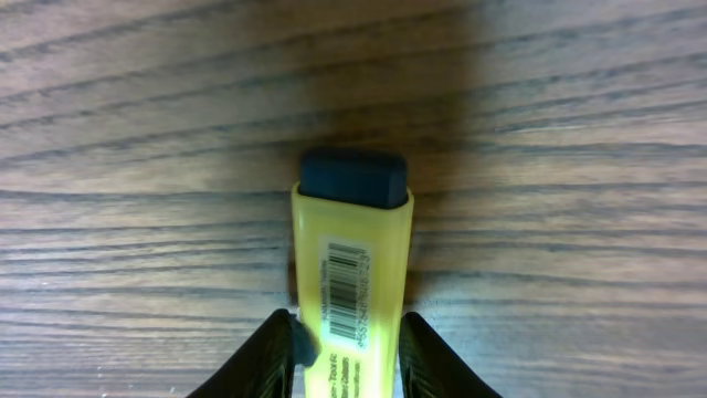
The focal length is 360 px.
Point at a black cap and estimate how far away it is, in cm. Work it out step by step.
Pixel: (351, 176)
Opposite edges: (301, 168), (405, 183)
Span in pixels = √((405 − 301)² + (183 − 168)²) = 105 px
Actual span ≈ 2.2 cm
Distance from the camera = focal length × actual span ÷ span in pixels = 360 × 2.2 ÷ 105 = 7.5 cm
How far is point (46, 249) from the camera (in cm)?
10.1
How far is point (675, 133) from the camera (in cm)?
7.5
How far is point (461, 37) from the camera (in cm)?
7.1
